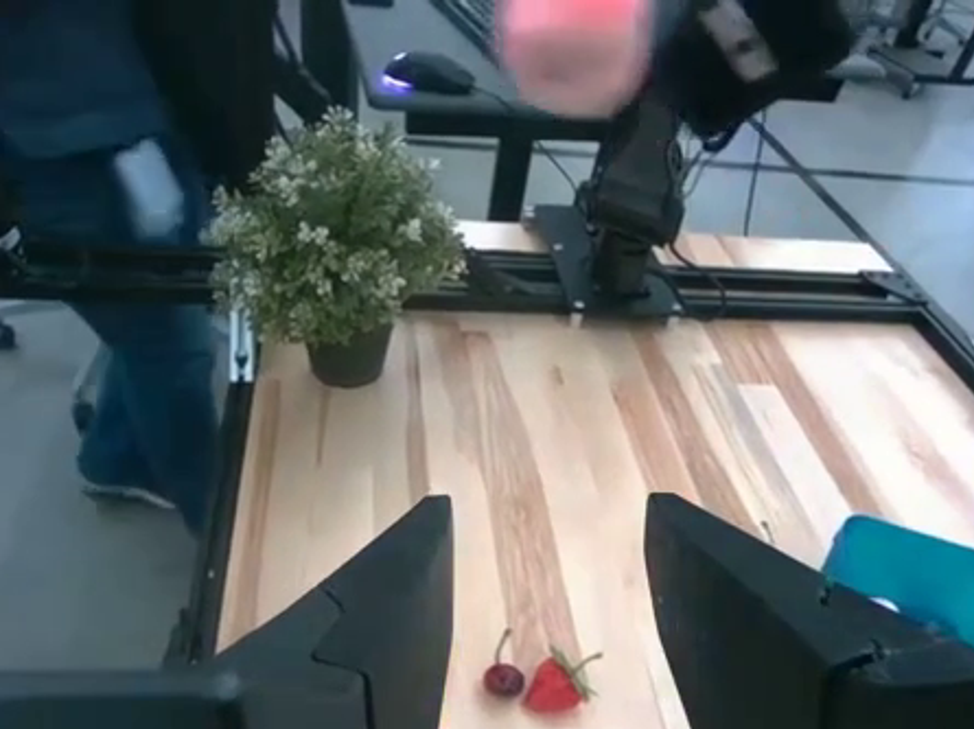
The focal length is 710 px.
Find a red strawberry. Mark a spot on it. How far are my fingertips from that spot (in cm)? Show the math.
Where the fingertips would meet: pixel (552, 520), depth: about 10.9 cm
Red strawberry: pixel (561, 690), depth: about 42.9 cm
Ahead = object depth - fingertip depth = 42.9 - 10.9 = 32.0 cm
Right of the fingertips: about 3.7 cm
Down from the fingertips: about 15.8 cm
Distance = sqrt(ahead^2 + right^2 + down^2) = sqrt(32.0^2 + 3.7^2 + 15.8^2) = 35.9 cm
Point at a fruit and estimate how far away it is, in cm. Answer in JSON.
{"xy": [504, 679], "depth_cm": 43.0}
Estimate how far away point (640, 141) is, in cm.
65.4
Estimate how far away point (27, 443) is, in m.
1.614
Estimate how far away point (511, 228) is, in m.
0.854
